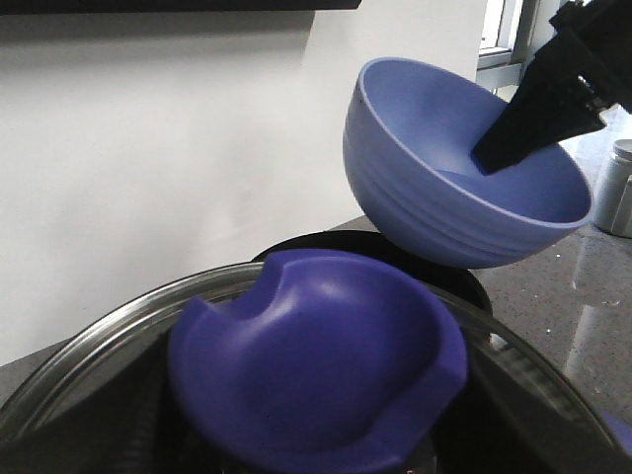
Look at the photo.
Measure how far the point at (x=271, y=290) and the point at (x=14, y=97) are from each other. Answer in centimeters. 35.4cm
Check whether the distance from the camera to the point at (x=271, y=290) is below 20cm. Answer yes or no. yes
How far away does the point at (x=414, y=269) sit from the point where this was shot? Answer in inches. 14.3in
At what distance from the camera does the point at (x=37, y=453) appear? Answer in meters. 0.063m
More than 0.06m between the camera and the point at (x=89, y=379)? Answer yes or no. yes
